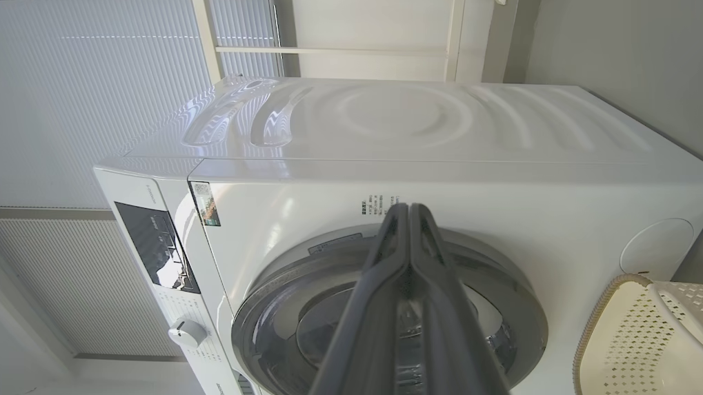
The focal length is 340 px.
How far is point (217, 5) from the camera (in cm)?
88.1
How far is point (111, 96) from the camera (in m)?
0.955
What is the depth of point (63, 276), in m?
1.231
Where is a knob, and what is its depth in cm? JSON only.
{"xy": [188, 333], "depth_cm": 42.5}
